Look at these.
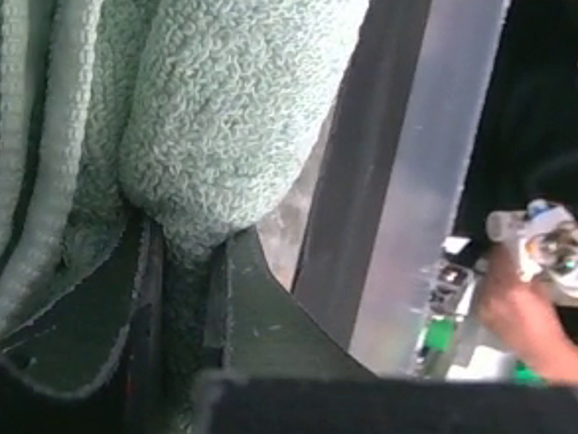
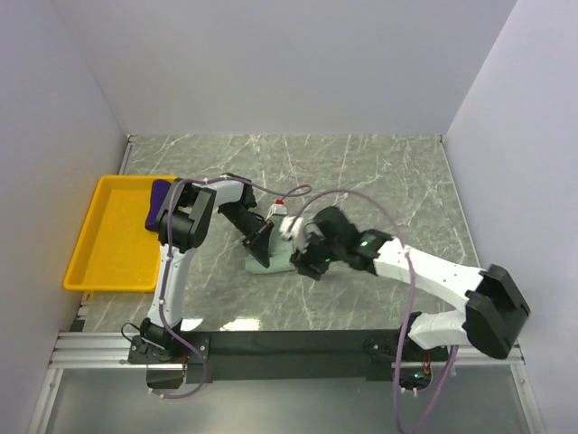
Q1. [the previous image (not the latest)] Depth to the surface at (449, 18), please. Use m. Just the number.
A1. 0.480

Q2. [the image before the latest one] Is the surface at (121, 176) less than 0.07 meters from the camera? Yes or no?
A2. no

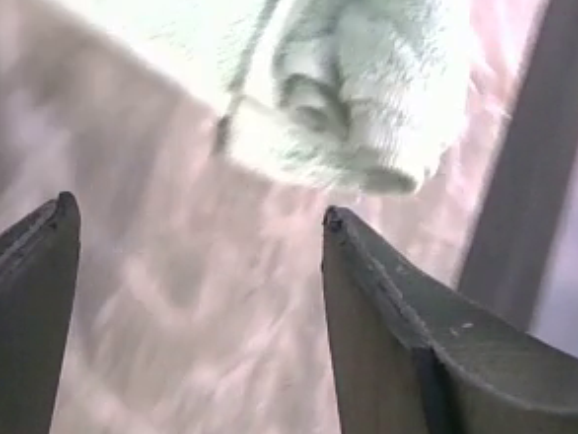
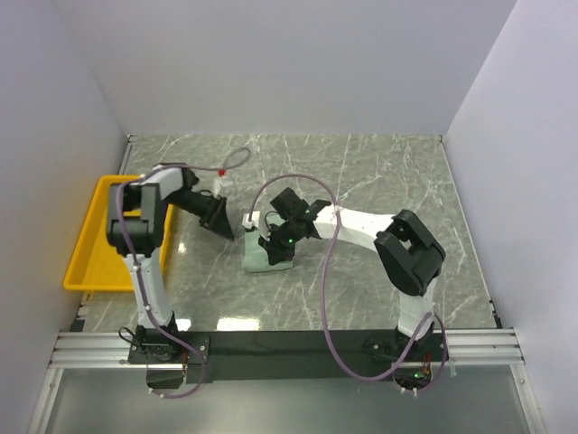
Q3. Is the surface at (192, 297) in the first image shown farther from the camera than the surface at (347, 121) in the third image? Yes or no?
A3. no

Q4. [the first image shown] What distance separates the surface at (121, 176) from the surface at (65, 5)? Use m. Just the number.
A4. 0.029

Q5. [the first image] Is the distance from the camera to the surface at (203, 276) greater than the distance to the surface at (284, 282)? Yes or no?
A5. no

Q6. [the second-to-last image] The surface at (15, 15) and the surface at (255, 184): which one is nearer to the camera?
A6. surface at (15, 15)

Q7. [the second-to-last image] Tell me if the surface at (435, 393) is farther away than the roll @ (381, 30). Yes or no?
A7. no

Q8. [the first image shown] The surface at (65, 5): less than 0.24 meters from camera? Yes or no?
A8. yes

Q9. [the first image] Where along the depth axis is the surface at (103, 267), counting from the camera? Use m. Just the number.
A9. 0.108

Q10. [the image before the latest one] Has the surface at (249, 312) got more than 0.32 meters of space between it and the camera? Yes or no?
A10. no

